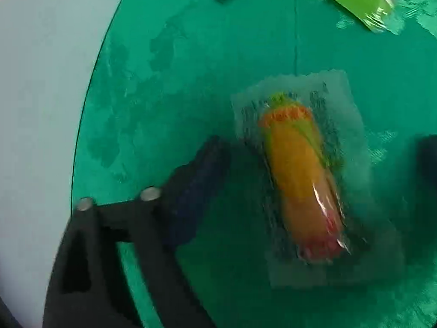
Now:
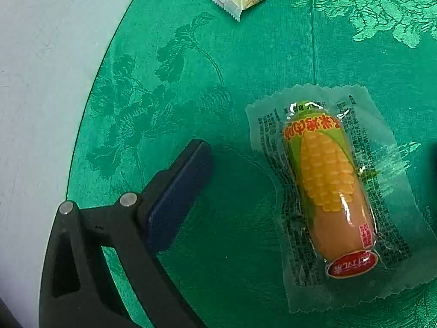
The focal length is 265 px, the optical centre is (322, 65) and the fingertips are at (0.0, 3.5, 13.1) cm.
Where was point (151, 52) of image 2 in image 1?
[144, 42]
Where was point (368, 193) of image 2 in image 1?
[335, 183]
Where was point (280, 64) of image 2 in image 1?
[264, 53]
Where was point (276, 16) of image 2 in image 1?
[262, 4]
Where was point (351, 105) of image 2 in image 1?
[327, 94]
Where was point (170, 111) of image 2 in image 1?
[161, 101]
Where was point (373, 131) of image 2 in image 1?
[345, 121]
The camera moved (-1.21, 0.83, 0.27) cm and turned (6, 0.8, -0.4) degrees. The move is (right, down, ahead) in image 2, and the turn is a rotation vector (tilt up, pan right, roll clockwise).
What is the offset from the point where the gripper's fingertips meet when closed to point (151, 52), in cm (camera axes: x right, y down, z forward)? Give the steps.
In image 1: (144, 42)
Lens distortion: too large to triangulate
Depth by eye ≈ 14.6 cm
Right of the camera ≈ -11.1 cm
Down from the camera ≈ -0.9 cm
Offset = (right, down, depth) − fingertips = (-11.1, -0.9, 14.6) − (0.0, 3.5, 13.1) = (-11.1, -4.4, 1.5) cm
Between the fingers? no
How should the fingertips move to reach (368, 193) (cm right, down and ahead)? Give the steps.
In image 1: (335, 183)
Lens distortion: too large to triangulate
Depth by eye ≈ 10.1 cm
Right of the camera ≈ 1.9 cm
Down from the camera ≈ 5.4 cm
Offset = (right, down, depth) − fingertips = (1.9, 5.4, 10.1) − (0.0, 3.5, 13.1) = (1.9, 1.9, -3.0) cm
Between the fingers? maybe
